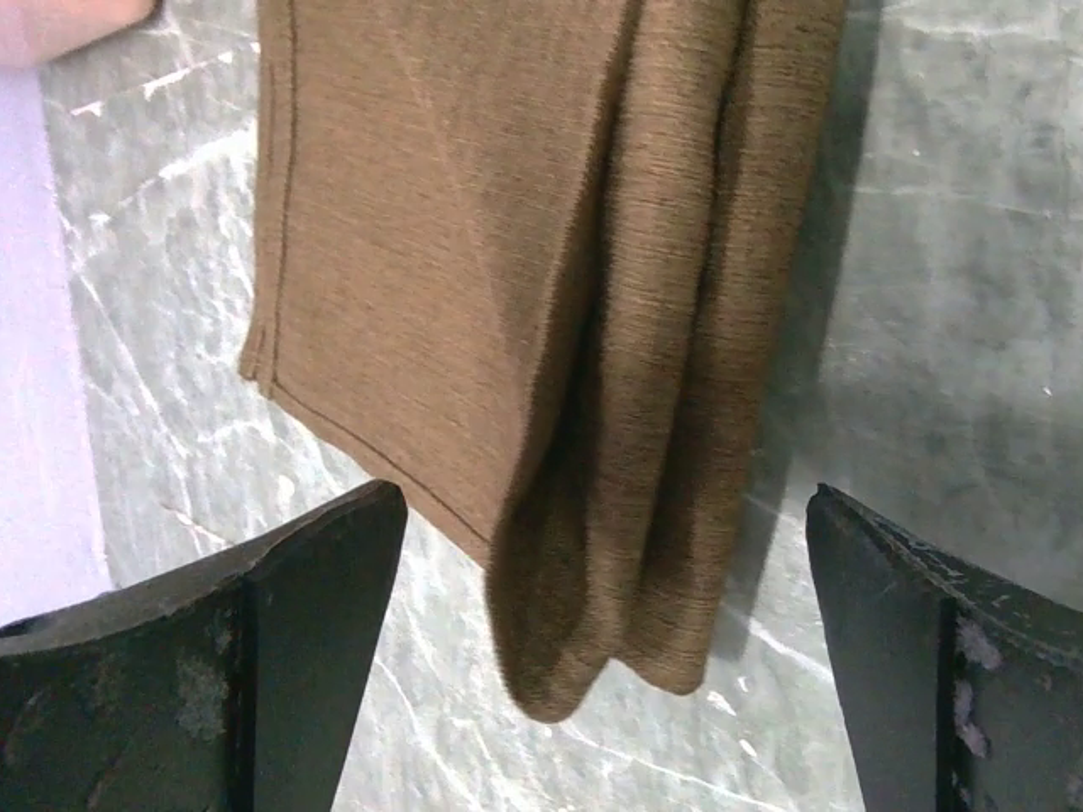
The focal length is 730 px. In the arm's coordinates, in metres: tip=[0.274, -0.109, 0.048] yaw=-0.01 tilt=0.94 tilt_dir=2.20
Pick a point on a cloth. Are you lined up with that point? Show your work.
Cloth: at (535, 156)
Where the gripper would land if it went straight down: (623, 488)
Offset right in the picture ≈ -0.051 m
Offset up in the picture ≈ 0.075 m
Picture right, in the arm's axes = (cos(yaw), sin(yaw)) = (cos(-0.01), sin(-0.01)) = (1.000, -0.010)
Picture up, in the arm's axes = (-sin(yaw), cos(yaw)) = (0.010, 1.000)
Move = offset right · picture right + offset up · picture up = -0.051 · (1.000, -0.010) + 0.075 · (0.010, 1.000) = (-0.050, 0.076) m
Target = tip + move = (0.274, -0.109) + (-0.050, 0.076) = (0.224, -0.033) m
Distance to move = √((-0.050)² + 0.076²) = 0.091 m
Lined up (within 0.02 m)? 0.091 ≥ 0.02, so no
